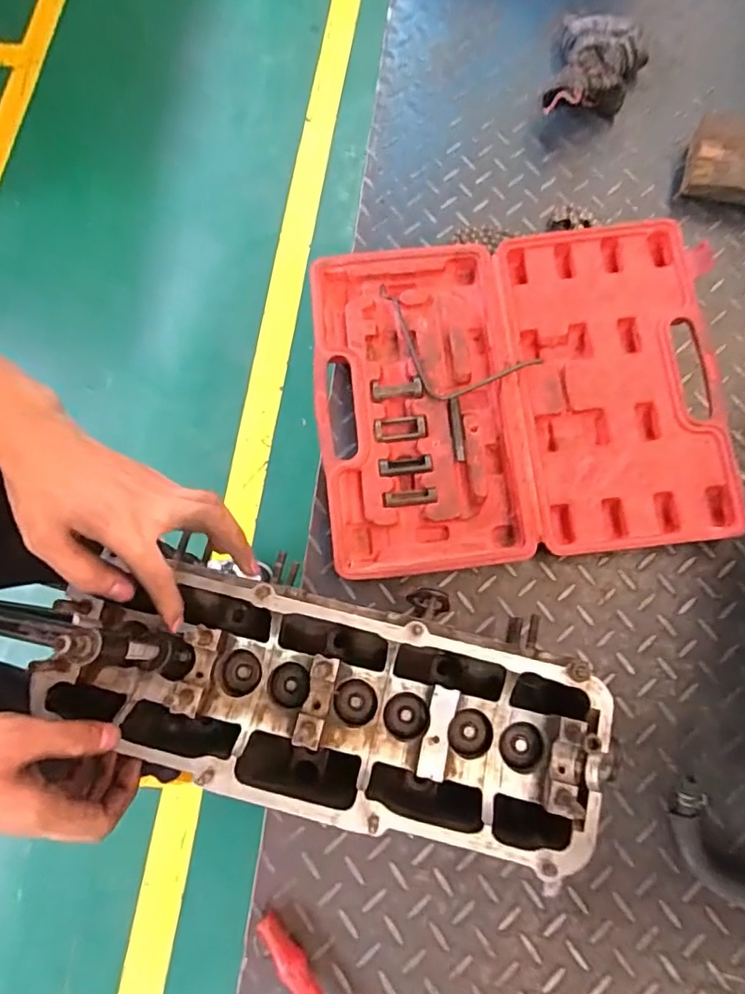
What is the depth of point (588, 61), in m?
0.63
